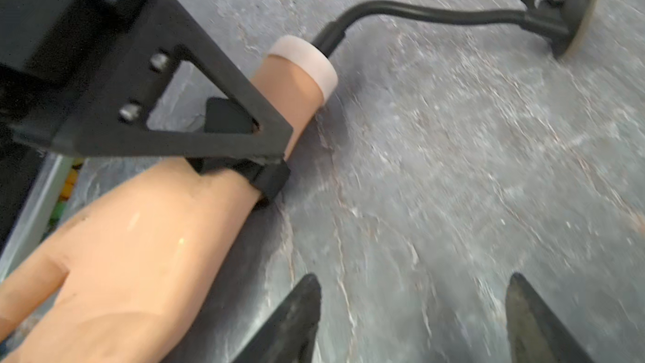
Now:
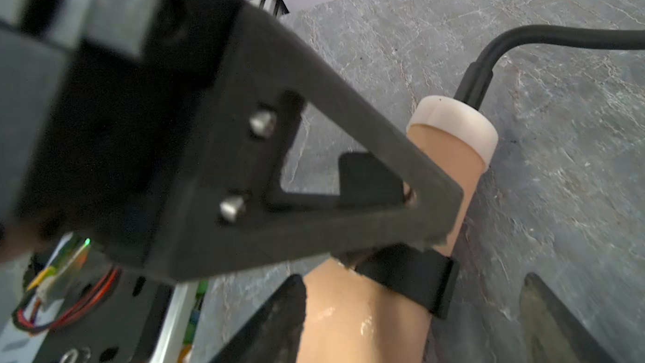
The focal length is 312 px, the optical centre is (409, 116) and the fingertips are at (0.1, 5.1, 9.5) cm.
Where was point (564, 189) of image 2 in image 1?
[416, 124]
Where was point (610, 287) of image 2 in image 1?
[433, 191]
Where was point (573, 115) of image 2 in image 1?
[434, 71]
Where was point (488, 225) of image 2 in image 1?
[352, 150]
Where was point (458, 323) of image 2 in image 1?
[314, 220]
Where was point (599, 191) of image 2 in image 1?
[441, 127]
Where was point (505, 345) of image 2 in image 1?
[350, 234]
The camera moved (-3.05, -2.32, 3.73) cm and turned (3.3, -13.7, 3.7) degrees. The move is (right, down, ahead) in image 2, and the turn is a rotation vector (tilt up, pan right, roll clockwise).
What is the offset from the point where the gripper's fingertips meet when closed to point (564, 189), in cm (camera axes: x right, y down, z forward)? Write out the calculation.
Match in image 1: (416, 124)
Lens distortion: small
Corrected for the turn = (416, 124) rotated by (-3.3, 13.7, -3.7) degrees = (494, 140)
Disparity in x = 494 - 564 = -70 px
Pixels from centre = 494 - 409 = 85 px
Depth = (focal length * move right - pixels from centre * move ahead) / disparity = (312 * (-3.05) - 85 * 3.73) / (-70) = (-951.6 - 317.05) / (-70) = -1268.65 / (-70) = 18.1 cm
Right of the camera ≈ 9.0 cm
Down from the camera ≈ 3.9 cm
From the fingertips = (right, down, depth) - fingertips = (9.0, 3.9, 18.1) - (0.1, 5.1, 9.5) = (8.9, -1.2, 8.6) cm
Between the fingers? no
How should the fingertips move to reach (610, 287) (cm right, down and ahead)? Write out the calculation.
Match in image 1: (433, 191)
Lens distortion: small
Corrected for the turn = (433, 191) rotated by (-3.3, 13.7, -3.7) degrees = (518, 210)
Disparity in x = 518 - 610 = -92 px
Pixels from centre = 518 - 409 = 109 px
Depth = (focal length * move right - pixels from centre * move ahead) / disparity = (312 * (-3.05) - 109 * 3.73) / (-92) = (-951.6 - 406.57) / (-92) = -1358.17 / (-92) = 14.8 cm
Right of the camera ≈ 9.6 cm
Down from the camera ≈ 7.5 cm
From the fingertips = (right, down, depth) - fingertips = (9.6, 7.5, 14.8) - (0.1, 5.1, 9.5) = (9.5, 2.4, 5.3) cm
Between the fingers? no
